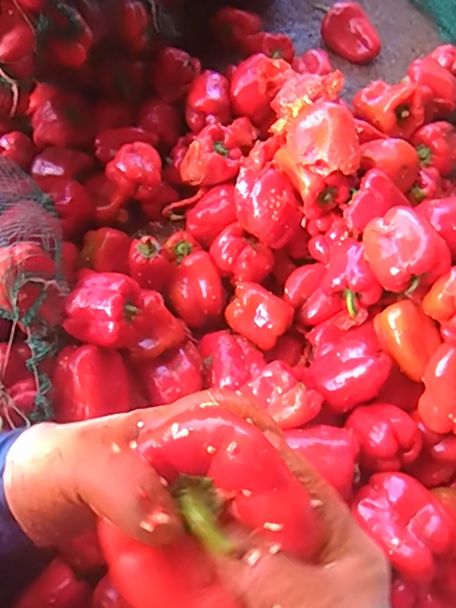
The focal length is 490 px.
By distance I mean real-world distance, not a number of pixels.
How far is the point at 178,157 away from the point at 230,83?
0.530ft

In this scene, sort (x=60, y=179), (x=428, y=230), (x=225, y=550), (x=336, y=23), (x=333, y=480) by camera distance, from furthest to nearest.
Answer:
(x=336, y=23), (x=60, y=179), (x=428, y=230), (x=333, y=480), (x=225, y=550)

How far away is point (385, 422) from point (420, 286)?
0.615 feet

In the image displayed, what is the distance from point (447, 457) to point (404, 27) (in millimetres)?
956

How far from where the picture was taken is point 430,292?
0.651 meters

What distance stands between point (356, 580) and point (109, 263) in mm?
608

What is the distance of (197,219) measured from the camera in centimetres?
84.1

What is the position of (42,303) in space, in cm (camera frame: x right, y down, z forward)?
(-23.1, 0.0, 61.5)

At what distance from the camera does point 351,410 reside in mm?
681

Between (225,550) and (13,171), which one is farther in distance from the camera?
(13,171)

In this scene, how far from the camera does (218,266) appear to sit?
779 mm

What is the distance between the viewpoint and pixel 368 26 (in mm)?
1017

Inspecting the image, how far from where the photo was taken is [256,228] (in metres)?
0.765

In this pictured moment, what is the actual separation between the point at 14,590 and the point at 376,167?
0.781 m

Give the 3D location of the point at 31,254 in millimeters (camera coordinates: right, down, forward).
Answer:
(-232, -58, 583)

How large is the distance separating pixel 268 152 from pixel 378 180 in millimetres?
178

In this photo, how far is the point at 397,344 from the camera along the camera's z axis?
0.681 m

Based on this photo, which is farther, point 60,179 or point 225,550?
point 60,179

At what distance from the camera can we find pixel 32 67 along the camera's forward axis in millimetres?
663

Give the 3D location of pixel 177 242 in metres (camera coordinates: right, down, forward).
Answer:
(-0.081, -0.100, 0.799)

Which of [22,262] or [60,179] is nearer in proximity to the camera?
[22,262]

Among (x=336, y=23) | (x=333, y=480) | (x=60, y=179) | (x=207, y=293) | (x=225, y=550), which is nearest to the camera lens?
(x=225, y=550)

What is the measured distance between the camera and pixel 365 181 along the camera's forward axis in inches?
28.84
